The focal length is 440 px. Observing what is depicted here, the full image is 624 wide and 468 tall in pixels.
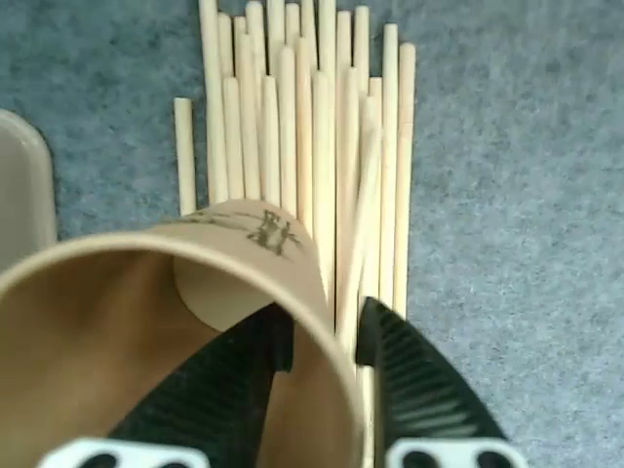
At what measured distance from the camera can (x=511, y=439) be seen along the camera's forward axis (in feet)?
0.67

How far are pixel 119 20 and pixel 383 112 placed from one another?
99 millimetres

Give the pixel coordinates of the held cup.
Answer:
(117,302)

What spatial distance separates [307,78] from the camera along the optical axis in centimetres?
15.9

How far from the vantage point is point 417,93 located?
0.16 m

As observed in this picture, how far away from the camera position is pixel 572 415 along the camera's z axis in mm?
201

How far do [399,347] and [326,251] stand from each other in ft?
0.24

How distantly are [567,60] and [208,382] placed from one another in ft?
0.53

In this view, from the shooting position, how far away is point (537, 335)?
19.0 centimetres

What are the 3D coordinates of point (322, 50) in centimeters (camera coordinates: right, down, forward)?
(-0.1, -6.6, 15.7)

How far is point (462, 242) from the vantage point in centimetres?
17.8

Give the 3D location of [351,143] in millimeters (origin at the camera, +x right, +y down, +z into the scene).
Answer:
(10, -34, 165)

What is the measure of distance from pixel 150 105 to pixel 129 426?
0.390 ft

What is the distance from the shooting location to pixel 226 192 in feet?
0.55

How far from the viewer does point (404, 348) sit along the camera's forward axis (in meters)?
0.11

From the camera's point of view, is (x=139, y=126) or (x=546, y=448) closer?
(x=139, y=126)

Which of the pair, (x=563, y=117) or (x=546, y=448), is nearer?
(x=563, y=117)
